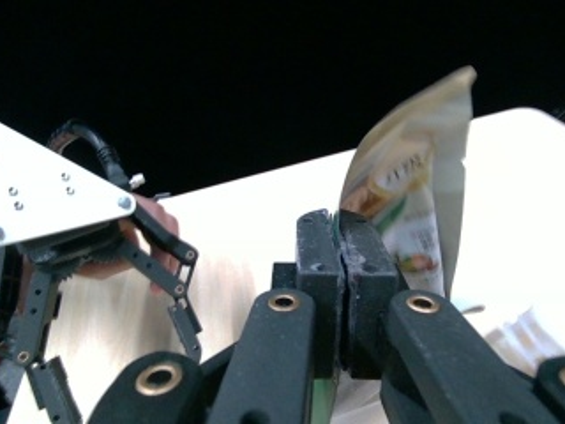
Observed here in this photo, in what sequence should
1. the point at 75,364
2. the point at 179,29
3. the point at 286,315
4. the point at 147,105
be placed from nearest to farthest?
the point at 286,315 < the point at 75,364 < the point at 179,29 < the point at 147,105

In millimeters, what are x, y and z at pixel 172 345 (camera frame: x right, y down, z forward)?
(-88, 107, 309)

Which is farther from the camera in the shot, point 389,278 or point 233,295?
point 233,295

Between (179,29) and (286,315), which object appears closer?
(286,315)

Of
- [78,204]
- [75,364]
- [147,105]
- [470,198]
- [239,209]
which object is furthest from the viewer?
[147,105]

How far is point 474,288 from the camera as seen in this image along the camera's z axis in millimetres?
303

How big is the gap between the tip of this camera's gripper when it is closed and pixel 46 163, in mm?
143

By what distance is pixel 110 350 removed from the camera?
31.6 centimetres

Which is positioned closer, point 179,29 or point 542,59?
point 179,29

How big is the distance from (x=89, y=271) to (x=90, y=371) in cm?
8.9

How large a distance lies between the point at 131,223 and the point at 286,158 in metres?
0.823

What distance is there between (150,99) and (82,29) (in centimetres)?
19.1

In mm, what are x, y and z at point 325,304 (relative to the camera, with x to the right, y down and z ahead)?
(9, 19, 78)

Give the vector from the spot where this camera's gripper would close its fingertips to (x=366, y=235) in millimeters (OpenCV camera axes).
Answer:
(9, -1, -19)

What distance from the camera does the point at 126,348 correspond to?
0.314m

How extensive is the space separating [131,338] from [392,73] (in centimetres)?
88.5

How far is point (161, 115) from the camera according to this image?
0.936 metres

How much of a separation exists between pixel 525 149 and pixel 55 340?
514 mm

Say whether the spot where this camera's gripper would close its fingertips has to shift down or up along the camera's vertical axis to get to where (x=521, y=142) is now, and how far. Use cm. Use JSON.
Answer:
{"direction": "up", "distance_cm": 8.9}

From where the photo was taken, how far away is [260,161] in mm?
1041

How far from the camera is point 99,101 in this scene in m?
0.904

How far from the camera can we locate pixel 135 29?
2.694ft

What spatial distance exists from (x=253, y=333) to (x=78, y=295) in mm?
363

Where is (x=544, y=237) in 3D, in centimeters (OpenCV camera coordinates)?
(23.1, 2.3, 33.0)

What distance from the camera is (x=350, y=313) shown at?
0.079 meters

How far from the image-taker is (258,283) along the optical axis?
0.338 metres

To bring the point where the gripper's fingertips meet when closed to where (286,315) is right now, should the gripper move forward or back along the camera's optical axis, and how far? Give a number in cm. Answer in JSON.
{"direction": "back", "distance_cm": 4.5}
